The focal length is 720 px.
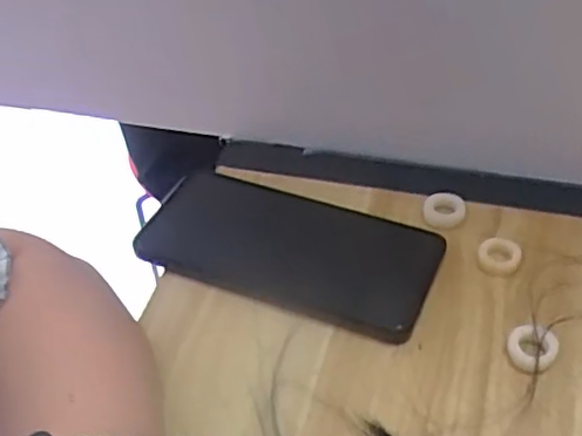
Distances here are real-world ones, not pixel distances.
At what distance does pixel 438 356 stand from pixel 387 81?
0.138 m

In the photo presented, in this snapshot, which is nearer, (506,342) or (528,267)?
(506,342)

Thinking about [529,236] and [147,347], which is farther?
[529,236]

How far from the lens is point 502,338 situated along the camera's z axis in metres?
0.342

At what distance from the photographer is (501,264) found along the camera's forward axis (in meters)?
0.382

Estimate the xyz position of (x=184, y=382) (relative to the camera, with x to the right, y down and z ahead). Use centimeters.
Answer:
(-5.1, 7.9, 34.1)

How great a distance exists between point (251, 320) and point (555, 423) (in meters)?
0.152

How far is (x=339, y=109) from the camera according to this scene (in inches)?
15.89

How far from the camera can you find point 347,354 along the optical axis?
35.4 cm

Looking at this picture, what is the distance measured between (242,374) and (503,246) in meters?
0.156

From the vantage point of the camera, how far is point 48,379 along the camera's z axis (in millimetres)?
324

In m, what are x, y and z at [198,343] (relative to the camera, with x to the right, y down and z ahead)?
(-0.046, 0.063, 0.359)

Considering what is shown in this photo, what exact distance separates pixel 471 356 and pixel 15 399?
0.209m

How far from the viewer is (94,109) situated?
0.504 m

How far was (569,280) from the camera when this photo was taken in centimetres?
37.3

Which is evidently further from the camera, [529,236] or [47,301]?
[529,236]

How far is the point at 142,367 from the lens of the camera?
341mm

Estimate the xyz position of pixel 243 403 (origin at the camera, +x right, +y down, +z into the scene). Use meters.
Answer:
(-0.022, 0.086, 0.332)

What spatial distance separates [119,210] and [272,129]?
0.561 m

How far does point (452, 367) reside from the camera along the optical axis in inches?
13.34

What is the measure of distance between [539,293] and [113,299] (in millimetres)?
214
